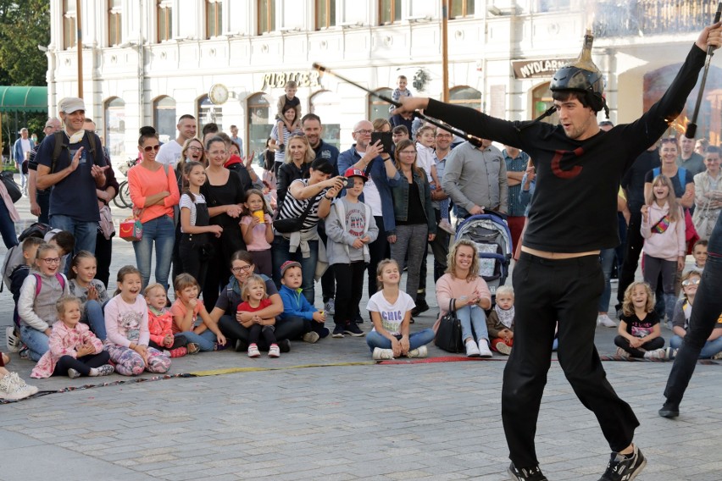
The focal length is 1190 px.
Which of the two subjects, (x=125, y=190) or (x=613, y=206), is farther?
(x=125, y=190)

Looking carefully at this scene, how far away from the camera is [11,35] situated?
61.1m

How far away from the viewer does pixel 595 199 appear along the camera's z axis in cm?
560

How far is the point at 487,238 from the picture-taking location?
11750 millimetres

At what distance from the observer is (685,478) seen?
19.5 ft

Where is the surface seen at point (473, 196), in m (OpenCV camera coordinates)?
(1.15, -0.45, 12.21)

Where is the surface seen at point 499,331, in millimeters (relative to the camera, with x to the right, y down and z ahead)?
(1200, 789, 10297)

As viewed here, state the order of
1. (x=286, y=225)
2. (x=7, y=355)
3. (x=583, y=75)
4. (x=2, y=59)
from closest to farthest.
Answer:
1. (x=583, y=75)
2. (x=7, y=355)
3. (x=286, y=225)
4. (x=2, y=59)

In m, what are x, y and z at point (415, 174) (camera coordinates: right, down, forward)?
(0.55, -0.66, 11.91)

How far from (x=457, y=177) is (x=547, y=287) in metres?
6.64

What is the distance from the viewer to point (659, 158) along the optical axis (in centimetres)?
1307

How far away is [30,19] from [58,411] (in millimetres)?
58421

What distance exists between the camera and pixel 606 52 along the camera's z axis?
87.0 feet

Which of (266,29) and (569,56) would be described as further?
(266,29)

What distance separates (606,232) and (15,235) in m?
7.25

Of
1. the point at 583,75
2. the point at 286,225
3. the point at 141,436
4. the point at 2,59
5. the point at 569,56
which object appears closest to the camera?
the point at 583,75

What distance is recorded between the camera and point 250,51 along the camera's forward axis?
35969mm

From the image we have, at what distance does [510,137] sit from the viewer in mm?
5770

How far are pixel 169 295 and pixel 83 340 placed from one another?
14.1 ft

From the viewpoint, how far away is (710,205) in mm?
12664

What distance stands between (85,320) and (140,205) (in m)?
1.86

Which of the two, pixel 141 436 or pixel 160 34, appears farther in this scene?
pixel 160 34

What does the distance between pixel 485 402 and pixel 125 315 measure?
3083 millimetres
